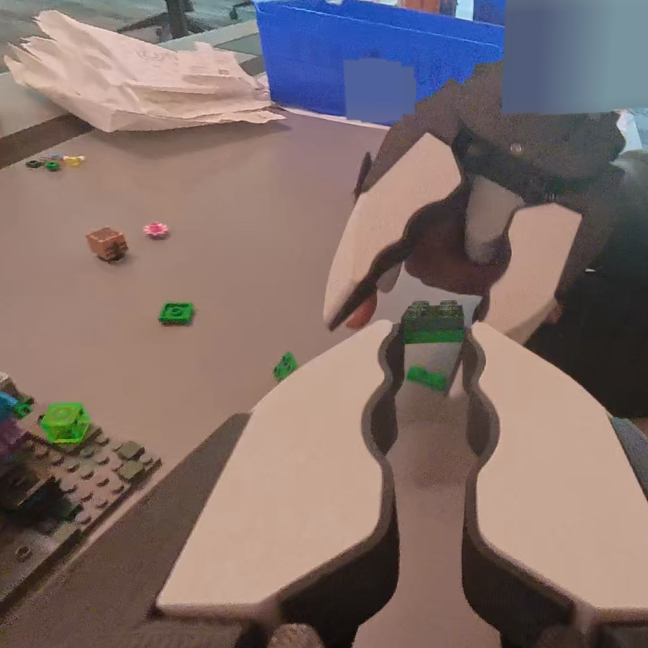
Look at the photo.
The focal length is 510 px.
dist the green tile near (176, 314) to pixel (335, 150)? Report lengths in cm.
Approximately 30 centimetres.
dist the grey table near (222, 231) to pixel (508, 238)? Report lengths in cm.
Approximately 26 centimetres.
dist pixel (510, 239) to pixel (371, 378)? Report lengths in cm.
Approximately 12 centimetres.
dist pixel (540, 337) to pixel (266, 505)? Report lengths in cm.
Approximately 25 centimetres.
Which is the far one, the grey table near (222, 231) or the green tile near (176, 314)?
The grey table is the farther one.
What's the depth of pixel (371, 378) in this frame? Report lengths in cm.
It's roughly 10 centimetres from the lens.
